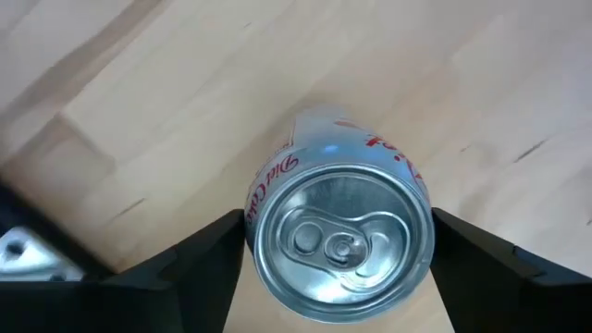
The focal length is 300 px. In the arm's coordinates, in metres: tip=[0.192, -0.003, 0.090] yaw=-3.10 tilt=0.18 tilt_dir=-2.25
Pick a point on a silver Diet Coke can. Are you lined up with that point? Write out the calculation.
Silver Diet Coke can: at (338, 230)
Spot straight below the gripper: (326, 221)
Error right in the picture ≈ 0.001 m
Error up in the picture ≈ 0.002 m
Picture right, in the arm's axes = (cos(yaw), sin(yaw)) = (cos(-3.10), sin(-3.10)) = (-0.999, -0.042)
Picture up, in the arm's axes = (-sin(yaw), cos(yaw)) = (0.042, -0.999)
Move = error right * picture right + error up * picture up = 0.001 * (-0.999, -0.042) + 0.002 * (0.042, -0.999) = (-0.001, -0.002) m
New position = tip + move = (0.192, -0.003) + (-0.001, -0.002) = (0.191, -0.005) m
Length of the move = sqrt((-0.001)^2 + (-0.002)^2) = 0.002 m
Lined up (within 0.02 m)? 0.002 < 0.02, so yes
